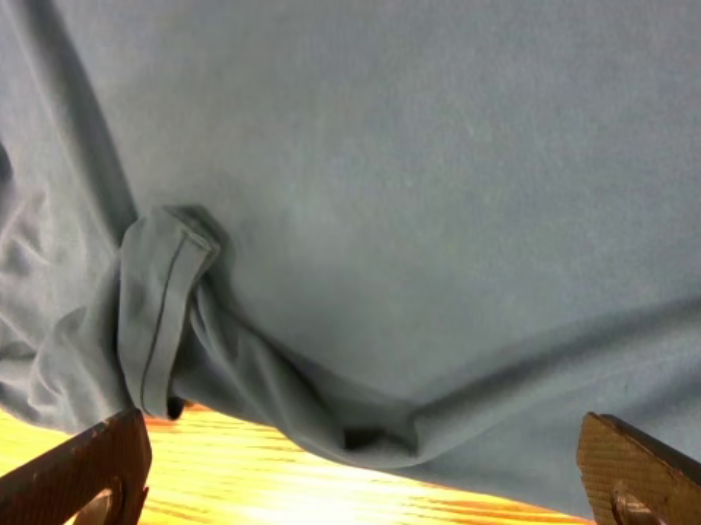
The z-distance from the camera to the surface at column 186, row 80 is thirty-one centimetres.
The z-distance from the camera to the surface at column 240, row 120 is thirty centimetres.
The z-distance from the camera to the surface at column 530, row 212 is twenty-four centimetres.
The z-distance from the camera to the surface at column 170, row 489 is thirty-eight centimetres.
